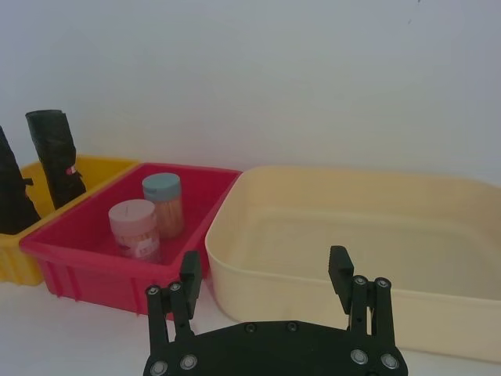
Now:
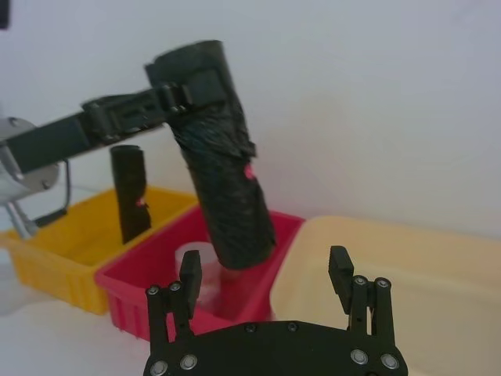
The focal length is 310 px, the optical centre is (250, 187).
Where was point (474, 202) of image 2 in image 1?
[394, 142]
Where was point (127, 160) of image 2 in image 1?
[50, 126]
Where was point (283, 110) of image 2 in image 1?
[213, 65]
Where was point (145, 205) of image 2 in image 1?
[77, 171]
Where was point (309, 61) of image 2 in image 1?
[234, 11]
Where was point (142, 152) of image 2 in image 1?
[64, 115]
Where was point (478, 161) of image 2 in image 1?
[395, 104]
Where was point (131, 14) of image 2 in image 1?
out of view
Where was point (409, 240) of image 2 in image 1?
[340, 182]
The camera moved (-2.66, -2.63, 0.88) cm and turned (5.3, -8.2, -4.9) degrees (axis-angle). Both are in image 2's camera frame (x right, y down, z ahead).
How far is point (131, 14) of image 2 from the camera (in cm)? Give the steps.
Match in image 1: out of view, so can't triangulate
Depth by eye ≈ 55.9 cm
